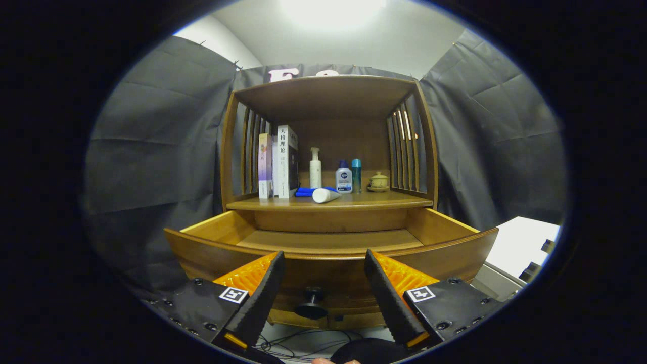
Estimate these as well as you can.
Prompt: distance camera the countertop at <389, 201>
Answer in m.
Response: 0.392 metres

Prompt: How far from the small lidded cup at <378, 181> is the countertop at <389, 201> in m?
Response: 0.216 metres

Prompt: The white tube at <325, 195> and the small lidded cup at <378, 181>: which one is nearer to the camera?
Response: the white tube

